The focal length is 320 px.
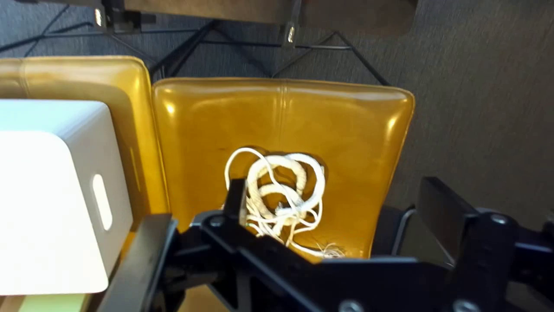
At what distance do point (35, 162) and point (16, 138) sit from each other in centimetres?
3.5

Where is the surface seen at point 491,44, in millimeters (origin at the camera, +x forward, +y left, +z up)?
(1225, -830, 431)

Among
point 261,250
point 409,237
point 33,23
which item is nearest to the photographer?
point 261,250

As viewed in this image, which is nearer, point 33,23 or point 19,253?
point 19,253

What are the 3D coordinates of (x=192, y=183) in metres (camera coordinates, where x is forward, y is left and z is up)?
(0.616, 0.162, -0.053)

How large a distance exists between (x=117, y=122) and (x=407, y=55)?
109.3cm

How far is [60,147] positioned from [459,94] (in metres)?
1.388

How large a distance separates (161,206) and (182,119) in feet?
0.624

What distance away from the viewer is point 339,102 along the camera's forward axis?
1.858 feet

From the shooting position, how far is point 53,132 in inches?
15.36

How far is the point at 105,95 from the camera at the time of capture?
0.527m

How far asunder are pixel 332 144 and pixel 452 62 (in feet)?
3.099

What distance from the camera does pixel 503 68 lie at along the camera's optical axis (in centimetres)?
126.4

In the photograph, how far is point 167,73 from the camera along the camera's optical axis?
125.3cm

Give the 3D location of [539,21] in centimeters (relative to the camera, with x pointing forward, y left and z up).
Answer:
(119.6, -99.1, 50.8)

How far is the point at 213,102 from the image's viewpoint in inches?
21.63

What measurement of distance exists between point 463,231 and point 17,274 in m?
0.620

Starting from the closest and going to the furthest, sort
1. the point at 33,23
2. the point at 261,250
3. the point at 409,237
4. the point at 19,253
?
the point at 261,250 < the point at 19,253 < the point at 33,23 < the point at 409,237

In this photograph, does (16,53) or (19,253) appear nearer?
(19,253)

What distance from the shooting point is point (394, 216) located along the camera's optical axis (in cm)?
157.8

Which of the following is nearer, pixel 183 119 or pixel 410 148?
pixel 183 119

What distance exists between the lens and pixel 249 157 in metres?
0.603

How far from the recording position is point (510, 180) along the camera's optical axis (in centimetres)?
147.7
